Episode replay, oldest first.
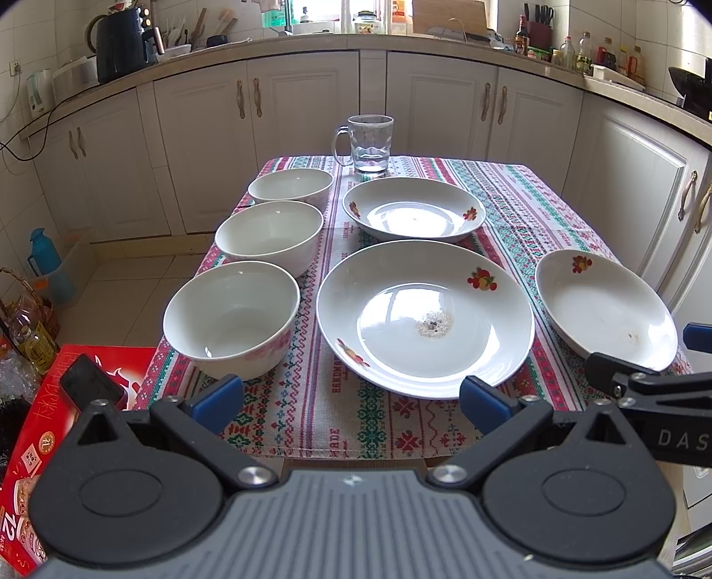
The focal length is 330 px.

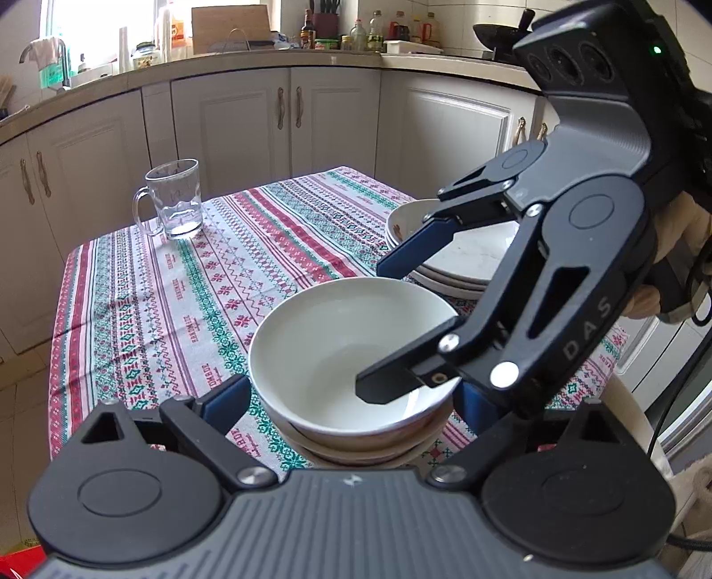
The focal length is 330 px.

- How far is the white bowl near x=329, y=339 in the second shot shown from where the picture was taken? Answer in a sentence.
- Looking through the camera, the white bowl near x=329, y=339 in the second shot shown is about 19.8cm away.
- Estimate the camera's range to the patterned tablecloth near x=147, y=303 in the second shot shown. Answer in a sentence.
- The patterned tablecloth near x=147, y=303 in the second shot shown appears at a camera distance of 31.4cm.
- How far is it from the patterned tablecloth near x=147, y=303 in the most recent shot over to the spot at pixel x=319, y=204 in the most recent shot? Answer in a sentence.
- Measured in 3D, the distance from the patterned tablecloth near x=147, y=303 in the most recent shot to the spot at pixel x=319, y=204 in the most recent shot is 29.7cm.
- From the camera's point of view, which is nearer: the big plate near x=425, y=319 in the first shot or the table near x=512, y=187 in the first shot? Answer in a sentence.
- For the big plate near x=425, y=319 in the first shot versus the table near x=512, y=187 in the first shot, closer to the camera is the big plate.
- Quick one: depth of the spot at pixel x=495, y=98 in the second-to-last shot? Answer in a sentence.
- Along the camera's viewing axis, the spot at pixel x=495, y=98 in the second-to-last shot is 90.4cm out.
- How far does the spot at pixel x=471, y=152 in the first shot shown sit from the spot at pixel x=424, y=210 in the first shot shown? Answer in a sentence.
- Measured in 3D, the distance from the spot at pixel x=424, y=210 in the first shot shown to the spot at pixel x=471, y=152 in the first shot shown is 81.0cm.
